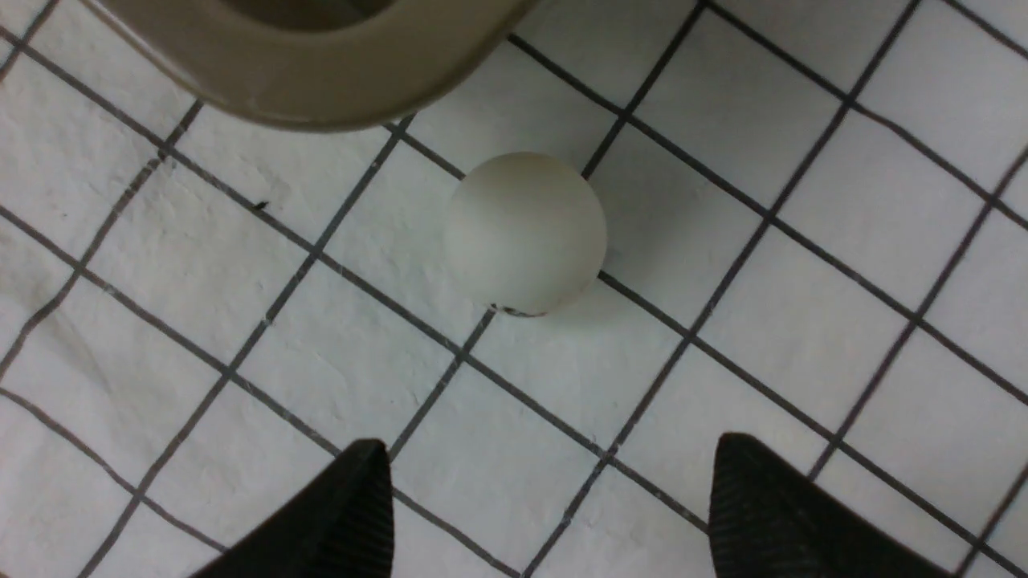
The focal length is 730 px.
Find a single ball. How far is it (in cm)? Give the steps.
Pixel: (527, 232)
Edges: (512, 315), (539, 153)
Apparent size = √((539 − 512)² + (315 − 153)²) = 164 px
Physical size ≈ 3.9 cm
Depth = focal length × physical size / apparent size = 730 × 3.9 / 164 = 17.4 cm
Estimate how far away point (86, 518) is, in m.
0.191
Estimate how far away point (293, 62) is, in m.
0.109
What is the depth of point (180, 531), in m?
0.191
